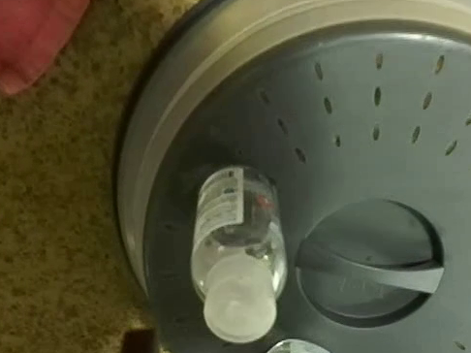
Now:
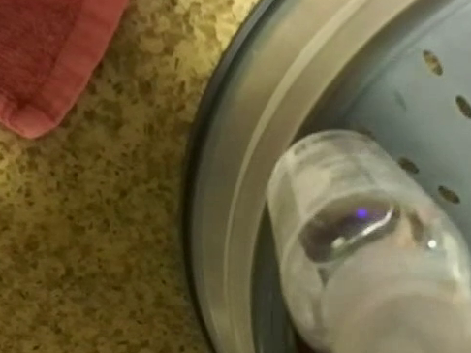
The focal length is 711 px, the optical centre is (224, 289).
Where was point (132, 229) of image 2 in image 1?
[77, 165]
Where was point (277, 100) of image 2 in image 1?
[177, 97]
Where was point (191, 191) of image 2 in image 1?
[121, 145]
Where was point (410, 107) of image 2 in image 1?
[248, 121]
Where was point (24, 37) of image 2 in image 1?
[11, 20]
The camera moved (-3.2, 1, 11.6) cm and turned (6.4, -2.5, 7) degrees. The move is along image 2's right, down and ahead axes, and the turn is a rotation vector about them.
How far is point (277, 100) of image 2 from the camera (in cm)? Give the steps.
Same point in image 1: (177, 97)
Lens distortion: small
With the camera's turn undone = (177, 97) rotated by (-6.4, 2.5, -7) degrees = (191, 185)
Shift in x = 191 - 277 = -86 px
Pixels from centre = 191 - 224 = -33 px
Depth = (focal length * move right - pixels from centre * move ahead) / shift = (711 * (-3.2) - (-33) * 11.6) / (-86) = (-2275.2 - (-382.8)) / (-86) = -1892.4 / (-86) = 22.0 cm
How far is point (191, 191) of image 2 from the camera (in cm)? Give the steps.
Same point in image 1: (121, 145)
Lens distortion: small
With the camera's turn undone = (121, 145) rotated by (-6.4, 2.5, -7) degrees = (142, 238)
Shift in x = 142 - 191 = -49 px
Pixels from centre = 142 - 224 = -82 px
Depth = (focal length * move right - pixels from centre * move ahead) / shift = (711 * (-3.2) - (-82) * 11.6) / (-49) = (-2275.2 - (-951.2)) / (-49) = -1324 / (-49) = 27.0 cm
